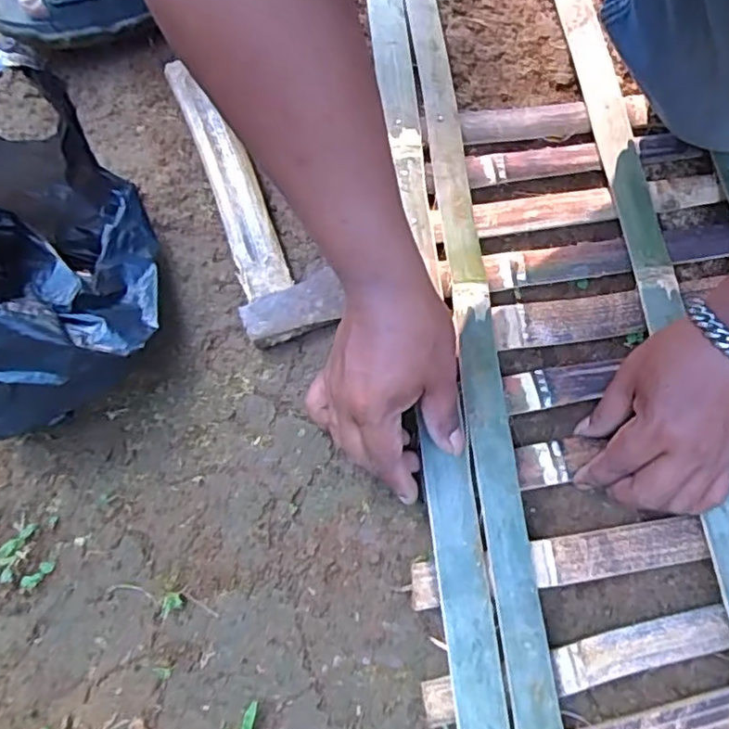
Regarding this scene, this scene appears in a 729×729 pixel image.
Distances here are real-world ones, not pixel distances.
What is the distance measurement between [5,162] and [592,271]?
1.445 ft

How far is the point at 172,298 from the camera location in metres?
0.506

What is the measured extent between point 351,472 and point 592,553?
17.4cm

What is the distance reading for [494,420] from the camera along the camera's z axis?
42.2 centimetres

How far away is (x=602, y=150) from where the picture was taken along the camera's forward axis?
0.480 meters

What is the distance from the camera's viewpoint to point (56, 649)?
1.502ft

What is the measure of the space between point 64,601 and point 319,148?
1.151 feet

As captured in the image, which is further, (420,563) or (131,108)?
(131,108)

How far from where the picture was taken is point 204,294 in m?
0.506

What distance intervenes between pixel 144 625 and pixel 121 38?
485 millimetres

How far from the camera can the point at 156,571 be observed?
45.7 centimetres

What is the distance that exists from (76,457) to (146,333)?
0.359 ft

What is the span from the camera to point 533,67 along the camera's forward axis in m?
0.527

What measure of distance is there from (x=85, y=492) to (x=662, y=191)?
495mm

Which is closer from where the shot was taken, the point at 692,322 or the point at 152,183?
the point at 692,322

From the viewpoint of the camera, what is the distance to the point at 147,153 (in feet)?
1.802

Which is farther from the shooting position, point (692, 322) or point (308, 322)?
point (308, 322)

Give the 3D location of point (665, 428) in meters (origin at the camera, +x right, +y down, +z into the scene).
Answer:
(0.184, 0.038, 0.350)

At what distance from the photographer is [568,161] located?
0.487m

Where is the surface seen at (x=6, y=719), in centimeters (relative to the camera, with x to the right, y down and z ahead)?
(-21.8, 22.1, 45.2)

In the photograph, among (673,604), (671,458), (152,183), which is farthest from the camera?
(152,183)

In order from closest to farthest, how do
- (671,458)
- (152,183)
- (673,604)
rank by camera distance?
(671,458)
(673,604)
(152,183)

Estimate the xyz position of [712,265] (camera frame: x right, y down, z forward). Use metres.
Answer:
(0.283, -0.081, 0.452)
